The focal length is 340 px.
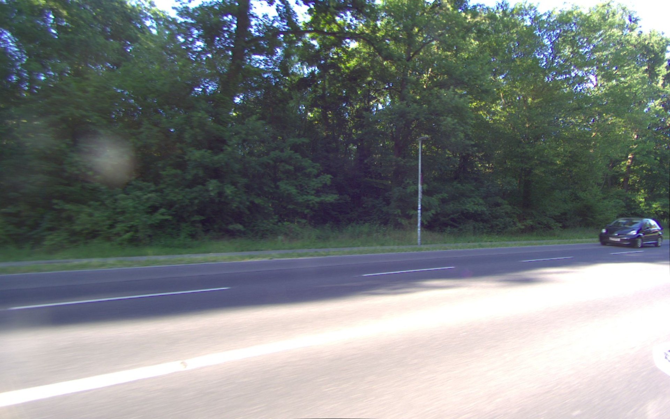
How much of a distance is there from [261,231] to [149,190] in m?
5.03

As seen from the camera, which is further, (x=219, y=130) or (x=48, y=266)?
(x=219, y=130)

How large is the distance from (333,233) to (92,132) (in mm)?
12551

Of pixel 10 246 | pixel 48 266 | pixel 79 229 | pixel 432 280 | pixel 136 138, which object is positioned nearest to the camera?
pixel 432 280

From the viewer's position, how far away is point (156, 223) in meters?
14.2

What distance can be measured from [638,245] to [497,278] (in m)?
12.8

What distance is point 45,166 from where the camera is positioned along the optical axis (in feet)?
40.3

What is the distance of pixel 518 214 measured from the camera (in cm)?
2997

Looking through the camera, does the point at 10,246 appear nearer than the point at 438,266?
No

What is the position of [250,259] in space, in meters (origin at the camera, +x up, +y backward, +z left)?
(-1.25, -9.45, 2.40)

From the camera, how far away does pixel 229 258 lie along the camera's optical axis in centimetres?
958

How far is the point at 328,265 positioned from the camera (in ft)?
27.9

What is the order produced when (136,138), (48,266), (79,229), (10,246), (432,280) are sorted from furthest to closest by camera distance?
1. (136,138)
2. (79,229)
3. (10,246)
4. (48,266)
5. (432,280)

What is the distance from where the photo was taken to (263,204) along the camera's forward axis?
17.4 m

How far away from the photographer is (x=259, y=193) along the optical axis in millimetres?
17288

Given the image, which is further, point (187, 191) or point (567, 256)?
point (187, 191)

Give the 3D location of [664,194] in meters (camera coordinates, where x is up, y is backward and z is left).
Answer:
(1.90, -38.73, -36.90)

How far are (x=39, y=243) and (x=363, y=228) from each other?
523 inches

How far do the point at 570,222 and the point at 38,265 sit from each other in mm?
35980

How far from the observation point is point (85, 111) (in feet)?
46.6

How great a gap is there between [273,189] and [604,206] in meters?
33.3

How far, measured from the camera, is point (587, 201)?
106ft

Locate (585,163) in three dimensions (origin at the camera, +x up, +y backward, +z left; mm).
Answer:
(3199, -23735, -17116)
